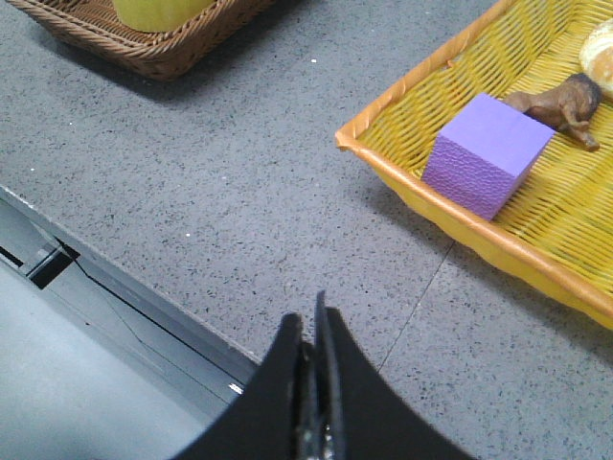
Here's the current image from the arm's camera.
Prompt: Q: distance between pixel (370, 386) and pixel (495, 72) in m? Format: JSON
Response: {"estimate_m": 0.431}

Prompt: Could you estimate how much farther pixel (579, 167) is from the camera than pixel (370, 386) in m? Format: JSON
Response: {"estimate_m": 0.312}

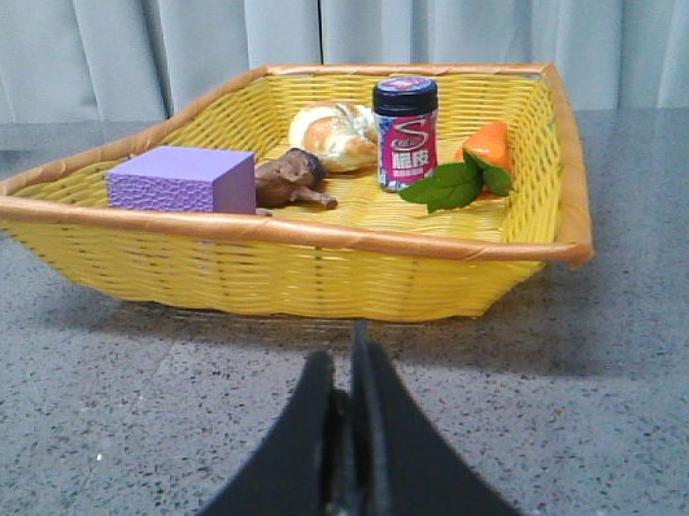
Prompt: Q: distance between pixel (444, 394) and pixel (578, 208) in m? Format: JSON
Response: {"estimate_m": 0.100}

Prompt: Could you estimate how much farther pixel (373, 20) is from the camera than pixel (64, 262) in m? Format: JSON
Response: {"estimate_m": 0.396}

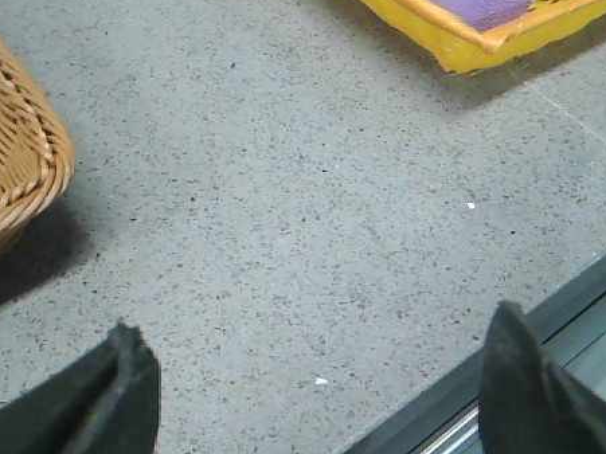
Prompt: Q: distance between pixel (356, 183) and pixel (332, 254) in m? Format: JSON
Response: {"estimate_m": 0.053}

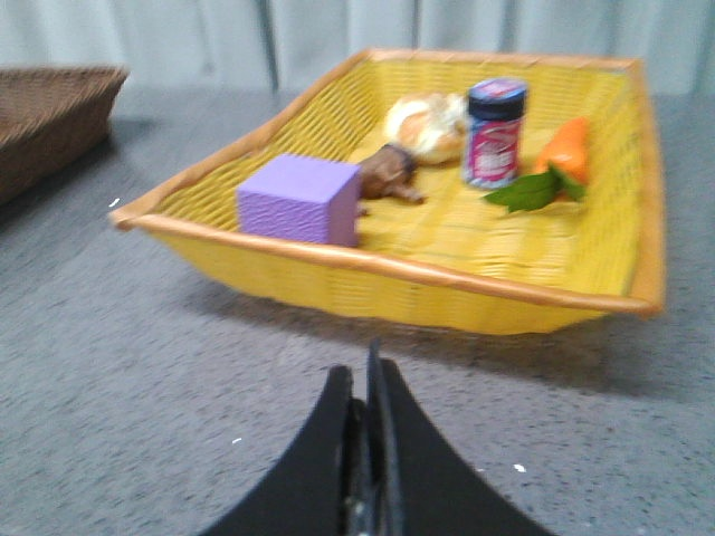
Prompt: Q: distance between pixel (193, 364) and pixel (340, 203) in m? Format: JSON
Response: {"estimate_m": 0.129}

